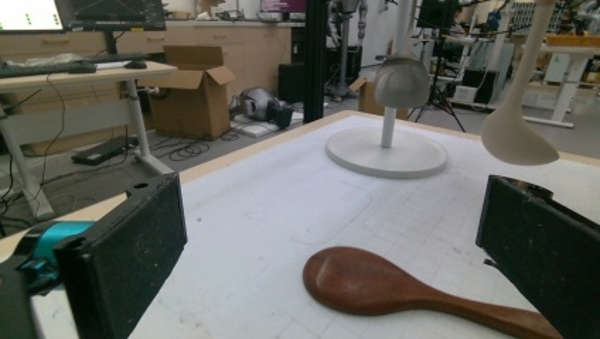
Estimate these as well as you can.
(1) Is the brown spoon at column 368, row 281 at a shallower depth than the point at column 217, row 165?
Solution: yes
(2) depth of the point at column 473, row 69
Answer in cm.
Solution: Approximately 334.4 cm.
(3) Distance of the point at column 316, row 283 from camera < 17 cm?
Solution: no
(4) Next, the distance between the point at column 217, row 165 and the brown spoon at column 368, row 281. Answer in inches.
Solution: Approximately 12.9 in.
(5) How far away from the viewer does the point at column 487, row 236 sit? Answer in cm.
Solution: The point at column 487, row 236 sits about 9.1 cm away.
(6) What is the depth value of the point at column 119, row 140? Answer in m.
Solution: Looks like 2.195 m.
